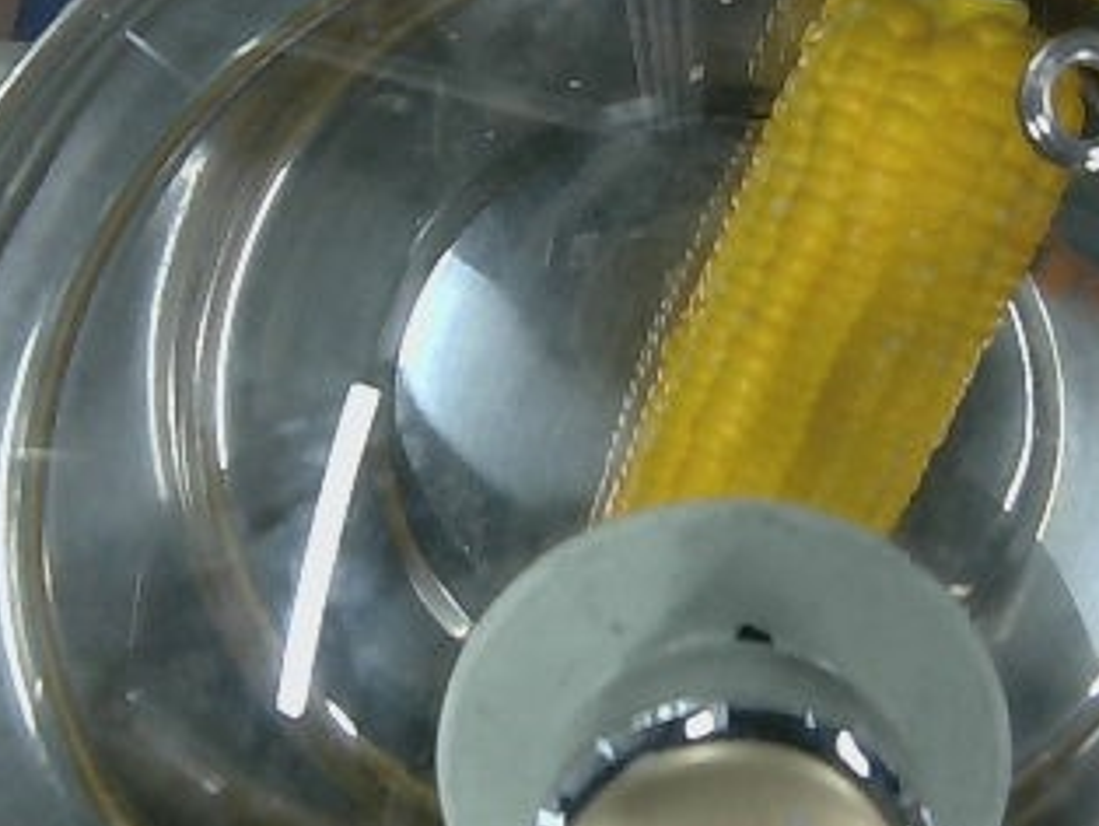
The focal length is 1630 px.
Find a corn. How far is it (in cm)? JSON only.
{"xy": [894, 204], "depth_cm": 24.8}
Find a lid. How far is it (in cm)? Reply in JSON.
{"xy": [295, 271], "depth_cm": 29.3}
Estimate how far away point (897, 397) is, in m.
0.26
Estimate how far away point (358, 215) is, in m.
0.30
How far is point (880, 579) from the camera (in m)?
0.19
